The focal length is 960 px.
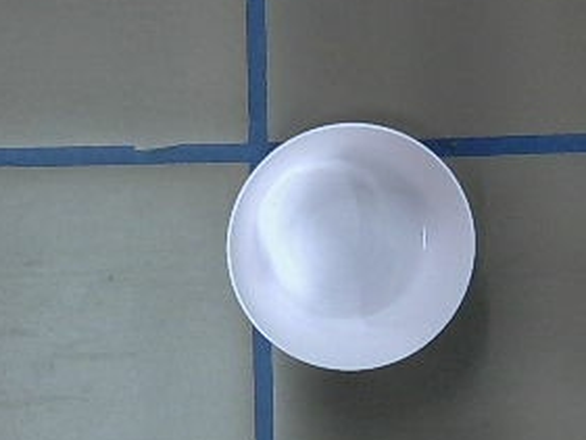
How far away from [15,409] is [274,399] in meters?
0.138

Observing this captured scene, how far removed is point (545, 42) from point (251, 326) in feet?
0.699

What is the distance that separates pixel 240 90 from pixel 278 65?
0.023m

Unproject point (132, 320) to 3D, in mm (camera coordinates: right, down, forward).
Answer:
(-85, 53, 510)

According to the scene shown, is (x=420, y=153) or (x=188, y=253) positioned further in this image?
(x=188, y=253)

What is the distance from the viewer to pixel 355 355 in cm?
48.5

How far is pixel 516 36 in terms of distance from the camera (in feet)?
1.635

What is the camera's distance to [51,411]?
513mm

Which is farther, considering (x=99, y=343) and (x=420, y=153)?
(x=99, y=343)

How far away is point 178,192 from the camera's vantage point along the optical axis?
50.4 centimetres

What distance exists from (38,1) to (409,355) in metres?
0.266

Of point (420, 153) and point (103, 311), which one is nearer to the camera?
point (420, 153)

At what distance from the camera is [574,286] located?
1.678ft

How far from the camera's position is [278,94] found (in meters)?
0.500

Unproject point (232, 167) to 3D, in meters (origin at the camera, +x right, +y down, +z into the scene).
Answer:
(-0.031, -0.027, 0.503)

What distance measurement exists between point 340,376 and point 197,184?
0.418 ft

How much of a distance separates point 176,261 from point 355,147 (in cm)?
11.1

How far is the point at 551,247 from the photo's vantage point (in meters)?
0.509

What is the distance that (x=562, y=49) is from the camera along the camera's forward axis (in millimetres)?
499

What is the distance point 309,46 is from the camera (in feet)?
1.633

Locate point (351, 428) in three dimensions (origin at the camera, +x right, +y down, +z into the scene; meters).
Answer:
(0.031, 0.112, 0.517)
